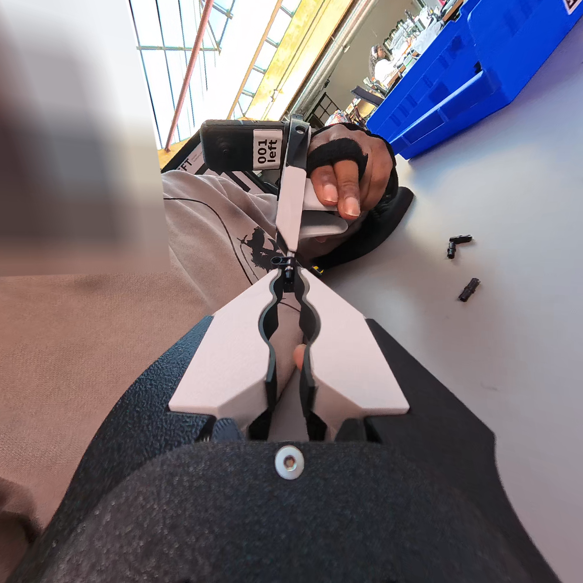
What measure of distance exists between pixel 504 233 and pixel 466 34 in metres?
0.54

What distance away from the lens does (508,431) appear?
0.10 m

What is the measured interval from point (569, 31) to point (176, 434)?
532mm

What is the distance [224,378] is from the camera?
71mm

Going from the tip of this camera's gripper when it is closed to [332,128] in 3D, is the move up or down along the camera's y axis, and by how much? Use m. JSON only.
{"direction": "up", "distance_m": 0.135}

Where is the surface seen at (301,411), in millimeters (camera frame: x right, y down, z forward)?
(9, 107, 217)

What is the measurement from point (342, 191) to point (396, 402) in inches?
6.00

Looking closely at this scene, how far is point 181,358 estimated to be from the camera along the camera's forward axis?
77mm

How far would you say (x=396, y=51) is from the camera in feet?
11.99

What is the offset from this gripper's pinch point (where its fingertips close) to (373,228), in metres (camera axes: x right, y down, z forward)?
(0.108, -0.068, 0.170)

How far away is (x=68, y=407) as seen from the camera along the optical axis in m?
0.17

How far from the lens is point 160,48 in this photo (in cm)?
448.6

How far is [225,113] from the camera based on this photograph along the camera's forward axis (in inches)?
196.77

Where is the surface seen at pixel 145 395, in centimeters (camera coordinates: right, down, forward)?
(-4.0, 2.8, 6.6)

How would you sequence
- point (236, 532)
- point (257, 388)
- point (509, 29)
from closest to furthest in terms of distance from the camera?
point (236, 532) < point (257, 388) < point (509, 29)

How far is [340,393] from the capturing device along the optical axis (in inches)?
2.63

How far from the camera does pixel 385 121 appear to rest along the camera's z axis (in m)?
0.45

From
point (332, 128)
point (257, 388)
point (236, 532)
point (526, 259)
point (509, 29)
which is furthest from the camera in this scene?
point (509, 29)

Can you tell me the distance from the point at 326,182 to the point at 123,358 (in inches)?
8.31

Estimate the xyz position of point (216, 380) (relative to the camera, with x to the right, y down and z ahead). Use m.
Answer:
(-0.021, 0.025, 0.070)

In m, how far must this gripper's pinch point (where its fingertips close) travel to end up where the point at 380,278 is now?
0.14

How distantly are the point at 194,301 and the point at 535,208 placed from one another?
280 millimetres

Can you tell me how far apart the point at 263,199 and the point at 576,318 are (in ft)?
1.33

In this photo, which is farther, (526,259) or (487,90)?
(487,90)

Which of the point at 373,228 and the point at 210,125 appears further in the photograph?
the point at 373,228

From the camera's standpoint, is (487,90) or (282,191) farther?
(487,90)

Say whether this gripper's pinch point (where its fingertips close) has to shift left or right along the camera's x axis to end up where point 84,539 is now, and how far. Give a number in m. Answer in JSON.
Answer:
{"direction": "left", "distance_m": 0.034}
